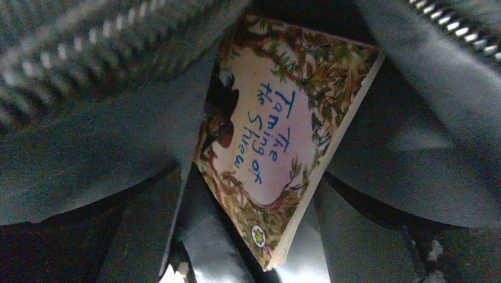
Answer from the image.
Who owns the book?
The photo can't show who owns it.

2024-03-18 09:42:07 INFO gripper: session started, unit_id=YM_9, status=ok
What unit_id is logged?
The logged unit_id is YM_9.

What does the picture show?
A book with a leafy-patterned cover and the handwritten title "The Taming of the Shrew" sits inside an open, zippered grey bag.

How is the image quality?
Dim, grainy and slightly blurry.

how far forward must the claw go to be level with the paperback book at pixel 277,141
The paperback book at pixel 277,141: 0.4 inches.

